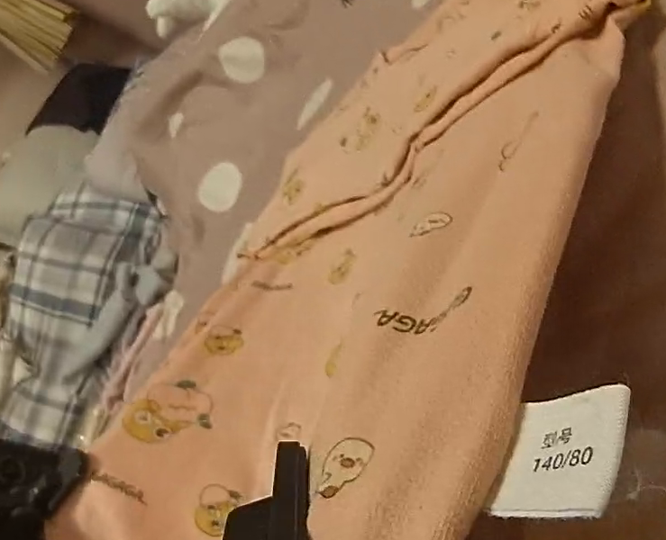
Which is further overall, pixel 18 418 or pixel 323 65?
pixel 18 418

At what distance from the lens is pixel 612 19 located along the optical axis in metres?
0.187

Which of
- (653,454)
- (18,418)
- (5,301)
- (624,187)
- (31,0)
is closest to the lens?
(653,454)

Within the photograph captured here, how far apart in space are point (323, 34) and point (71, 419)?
0.768 m

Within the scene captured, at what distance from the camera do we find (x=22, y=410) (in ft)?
2.966

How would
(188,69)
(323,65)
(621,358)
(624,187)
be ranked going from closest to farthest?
(621,358)
(624,187)
(323,65)
(188,69)

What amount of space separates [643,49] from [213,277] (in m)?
0.516

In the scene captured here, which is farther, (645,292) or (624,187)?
(624,187)

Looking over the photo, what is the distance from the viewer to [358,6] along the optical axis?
1.859ft

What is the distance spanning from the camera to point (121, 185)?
1.141m

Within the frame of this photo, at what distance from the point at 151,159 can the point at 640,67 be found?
2.667 ft

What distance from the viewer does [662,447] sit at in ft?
0.386

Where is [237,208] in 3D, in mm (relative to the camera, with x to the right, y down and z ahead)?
(-116, -76, 671)

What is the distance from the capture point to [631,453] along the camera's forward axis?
125mm

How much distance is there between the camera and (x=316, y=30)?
63.3 cm

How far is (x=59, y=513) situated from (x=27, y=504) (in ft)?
0.066

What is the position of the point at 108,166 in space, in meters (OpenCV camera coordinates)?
(-0.489, -0.234, 1.144)

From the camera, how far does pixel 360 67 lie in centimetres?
52.5

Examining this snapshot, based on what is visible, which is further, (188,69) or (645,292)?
(188,69)

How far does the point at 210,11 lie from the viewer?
815 millimetres

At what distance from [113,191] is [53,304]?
11.60 inches

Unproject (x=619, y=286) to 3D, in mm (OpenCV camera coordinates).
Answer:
(88, 4, 155)

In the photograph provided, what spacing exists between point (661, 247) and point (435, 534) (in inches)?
4.61
